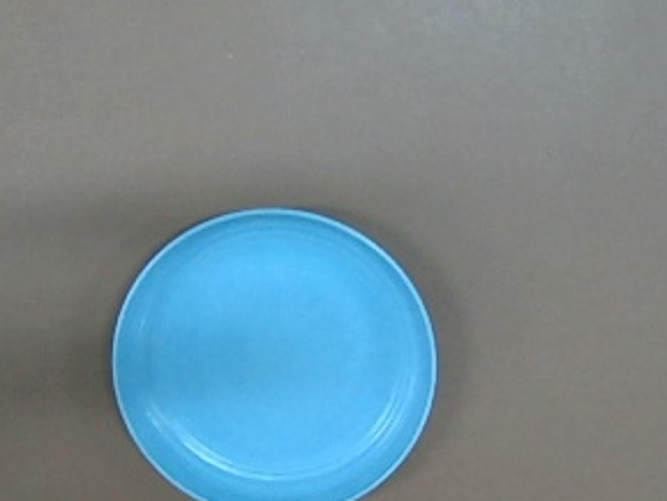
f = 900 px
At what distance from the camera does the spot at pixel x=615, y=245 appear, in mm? The spot at pixel x=615, y=245 has a depth from the camera of 547 mm.
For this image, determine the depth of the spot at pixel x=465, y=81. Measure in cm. From where the picture was taken, the spot at pixel x=465, y=81 is about 53.0 cm away.
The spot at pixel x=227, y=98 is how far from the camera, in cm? The estimated depth of the spot at pixel x=227, y=98 from the camera is 53.4 cm.
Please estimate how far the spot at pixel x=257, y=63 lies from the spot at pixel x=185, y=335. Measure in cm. The straight-line distance between the spot at pixel x=257, y=63 and the spot at pixel x=185, y=335 is 17.4 cm.
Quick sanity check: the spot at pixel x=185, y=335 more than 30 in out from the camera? no
